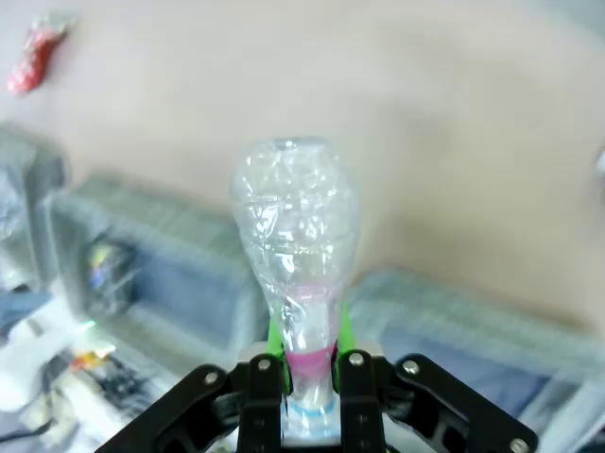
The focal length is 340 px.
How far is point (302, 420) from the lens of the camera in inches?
4.87

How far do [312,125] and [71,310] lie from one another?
16.38 inches

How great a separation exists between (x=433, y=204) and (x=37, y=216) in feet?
1.62

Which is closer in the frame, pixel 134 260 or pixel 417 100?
pixel 417 100

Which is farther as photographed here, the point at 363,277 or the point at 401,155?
the point at 363,277

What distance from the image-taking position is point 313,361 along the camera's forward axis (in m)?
0.12

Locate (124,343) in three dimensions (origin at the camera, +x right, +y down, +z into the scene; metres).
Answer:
(-0.241, 0.149, 0.415)

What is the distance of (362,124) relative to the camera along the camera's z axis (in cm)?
26.9

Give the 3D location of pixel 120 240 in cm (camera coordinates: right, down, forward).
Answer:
(-22.8, 0.6, 39.7)

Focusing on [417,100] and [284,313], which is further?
[417,100]

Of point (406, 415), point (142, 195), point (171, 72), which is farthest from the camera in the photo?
point (142, 195)

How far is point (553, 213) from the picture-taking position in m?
0.24

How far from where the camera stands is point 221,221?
0.33 meters

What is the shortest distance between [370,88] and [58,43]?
1.395 feet

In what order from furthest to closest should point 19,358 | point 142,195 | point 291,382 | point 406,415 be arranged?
point 19,358, point 142,195, point 291,382, point 406,415

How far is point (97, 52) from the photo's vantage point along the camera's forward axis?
324mm

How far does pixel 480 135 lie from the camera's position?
239 mm

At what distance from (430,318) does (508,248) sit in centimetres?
9.9

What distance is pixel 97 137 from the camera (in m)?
0.37

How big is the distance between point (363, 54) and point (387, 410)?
249 millimetres

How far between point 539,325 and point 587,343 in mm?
61

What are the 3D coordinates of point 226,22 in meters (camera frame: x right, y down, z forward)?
(-0.067, -0.194, 0.268)

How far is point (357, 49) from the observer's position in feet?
0.81
